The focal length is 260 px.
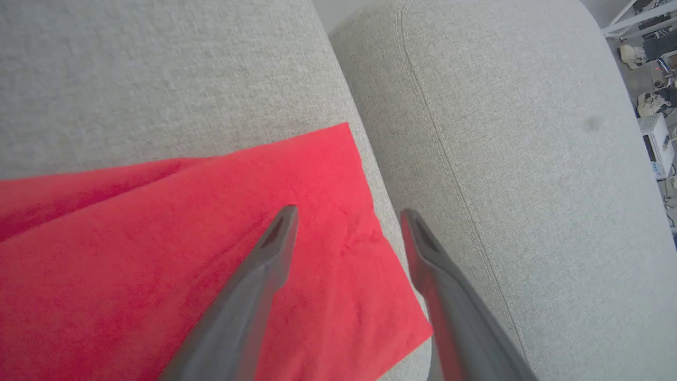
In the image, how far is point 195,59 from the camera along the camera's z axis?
0.131 meters

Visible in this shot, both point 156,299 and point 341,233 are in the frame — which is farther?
point 341,233

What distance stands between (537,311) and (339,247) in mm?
222

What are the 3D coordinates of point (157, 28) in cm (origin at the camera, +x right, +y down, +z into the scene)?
(-8.9, -7.9, 12.3)

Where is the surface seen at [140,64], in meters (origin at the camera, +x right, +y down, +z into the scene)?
(-0.092, -0.058, 0.117)

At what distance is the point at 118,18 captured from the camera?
0.115 m

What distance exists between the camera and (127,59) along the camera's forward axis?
0.376ft

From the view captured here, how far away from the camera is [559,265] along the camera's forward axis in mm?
250

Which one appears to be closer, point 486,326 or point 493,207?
point 486,326

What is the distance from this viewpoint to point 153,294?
10.6 cm

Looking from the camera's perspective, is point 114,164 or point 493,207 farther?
point 493,207

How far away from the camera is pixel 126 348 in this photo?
9.8cm

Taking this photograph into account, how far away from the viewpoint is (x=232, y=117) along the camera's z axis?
138 mm

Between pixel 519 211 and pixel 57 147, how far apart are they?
321 mm

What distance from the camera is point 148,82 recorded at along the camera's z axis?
11.8 centimetres

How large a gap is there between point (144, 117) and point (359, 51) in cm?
19.2

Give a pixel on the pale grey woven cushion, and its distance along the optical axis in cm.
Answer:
[159, 69], 12.1 cm

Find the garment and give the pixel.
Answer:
(159, 253)
